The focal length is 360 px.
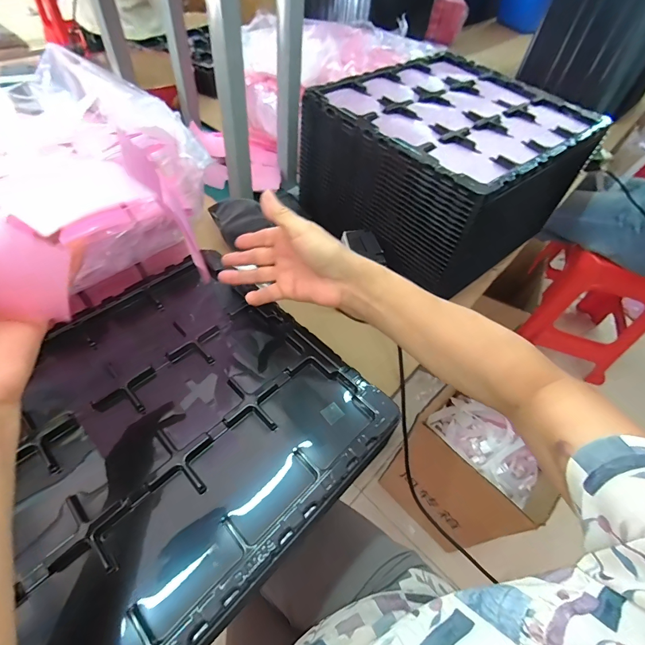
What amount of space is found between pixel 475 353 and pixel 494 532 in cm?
61.3

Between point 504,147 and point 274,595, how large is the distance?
679mm

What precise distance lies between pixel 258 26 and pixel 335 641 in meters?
1.01

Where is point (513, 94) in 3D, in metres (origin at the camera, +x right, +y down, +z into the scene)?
(0.321, -0.382, 0.600)

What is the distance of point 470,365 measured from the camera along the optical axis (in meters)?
0.35

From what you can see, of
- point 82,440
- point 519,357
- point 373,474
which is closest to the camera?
point 519,357

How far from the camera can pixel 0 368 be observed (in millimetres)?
215

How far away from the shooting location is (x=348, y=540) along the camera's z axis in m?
0.50

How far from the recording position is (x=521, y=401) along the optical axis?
33.1 cm

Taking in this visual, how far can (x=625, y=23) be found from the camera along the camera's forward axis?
1056mm

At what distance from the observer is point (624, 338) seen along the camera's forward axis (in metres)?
1.15

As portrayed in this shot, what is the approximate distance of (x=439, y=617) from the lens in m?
0.27

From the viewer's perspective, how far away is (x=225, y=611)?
0.860 feet

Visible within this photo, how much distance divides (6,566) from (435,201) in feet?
1.63

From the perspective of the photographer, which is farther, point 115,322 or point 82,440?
point 115,322

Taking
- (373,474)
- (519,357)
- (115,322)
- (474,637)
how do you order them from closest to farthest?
(474,637) < (519,357) < (115,322) < (373,474)

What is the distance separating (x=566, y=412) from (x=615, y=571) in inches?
4.55

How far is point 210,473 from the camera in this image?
0.58 metres

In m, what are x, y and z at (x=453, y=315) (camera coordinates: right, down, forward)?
(0.128, -0.006, 0.350)

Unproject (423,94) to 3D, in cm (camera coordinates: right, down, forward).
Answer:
(16.2, -36.6, 57.6)

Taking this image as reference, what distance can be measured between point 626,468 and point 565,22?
4.632 feet

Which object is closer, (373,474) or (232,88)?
(232,88)
